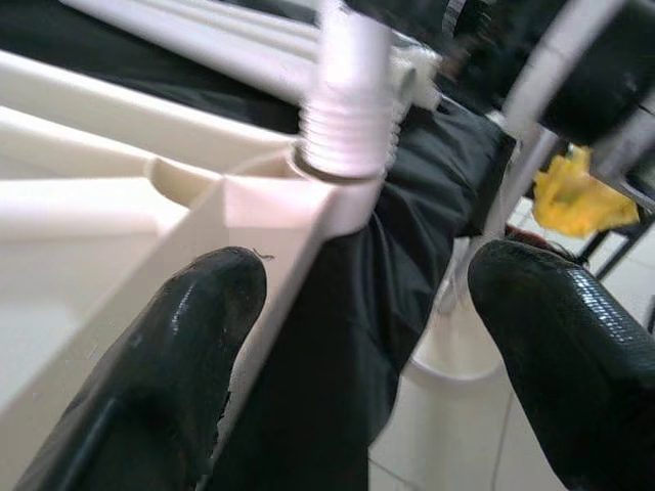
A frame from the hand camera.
the spot at pixel (370, 394) or the spot at pixel (239, 136) farther away: spot at pixel (239, 136)
depth reading for the spot at pixel (517, 271) (cm): 8
depth at the spot at pixel (546, 272) (cm): 8
farther one between the spot at pixel (538, 288) and the spot at pixel (342, 178): spot at pixel (342, 178)
the spot at pixel (366, 227) depth estimate (cm): 25
direct distance the spot at pixel (342, 178)–the spot at pixel (546, 272) (cm): 16
distance between the spot at pixel (239, 136) and the spot at pixel (366, 227) (cm): 10
3D dist the spot at pixel (538, 288) to the spot at pixel (517, 271) (cm): 1
